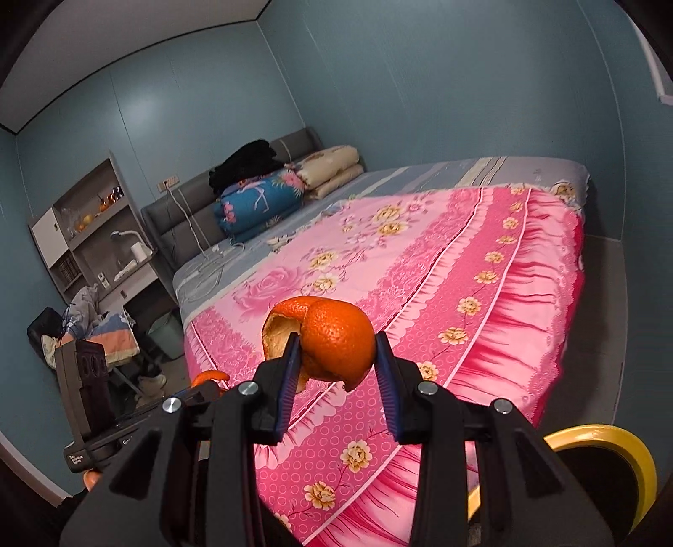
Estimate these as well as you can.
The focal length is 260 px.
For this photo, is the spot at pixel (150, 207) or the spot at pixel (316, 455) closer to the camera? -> the spot at pixel (316, 455)
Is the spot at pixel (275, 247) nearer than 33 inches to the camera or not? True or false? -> false
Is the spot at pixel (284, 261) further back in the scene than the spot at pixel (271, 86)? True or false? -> false
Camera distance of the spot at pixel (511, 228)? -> roughly 23.9 inches
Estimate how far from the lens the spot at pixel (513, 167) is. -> roughly 40.5 inches
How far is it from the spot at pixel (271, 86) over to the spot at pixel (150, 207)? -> roughly 67.4 inches
